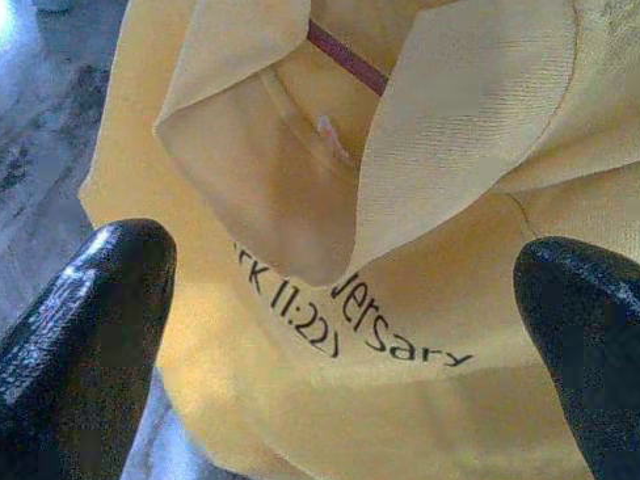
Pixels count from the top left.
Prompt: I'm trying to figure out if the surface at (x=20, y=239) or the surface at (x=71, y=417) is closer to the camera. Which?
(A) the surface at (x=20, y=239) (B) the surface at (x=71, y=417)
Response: B

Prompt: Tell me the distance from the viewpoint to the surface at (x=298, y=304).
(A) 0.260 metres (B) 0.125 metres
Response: A

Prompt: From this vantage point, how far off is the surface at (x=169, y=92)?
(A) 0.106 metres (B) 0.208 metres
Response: B

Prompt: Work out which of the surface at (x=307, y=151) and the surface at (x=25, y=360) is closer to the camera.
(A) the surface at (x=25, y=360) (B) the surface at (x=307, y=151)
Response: A

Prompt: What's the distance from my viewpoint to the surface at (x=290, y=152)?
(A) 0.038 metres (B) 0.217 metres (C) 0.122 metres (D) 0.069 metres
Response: B

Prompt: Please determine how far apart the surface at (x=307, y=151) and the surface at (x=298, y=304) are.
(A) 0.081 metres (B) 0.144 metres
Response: A

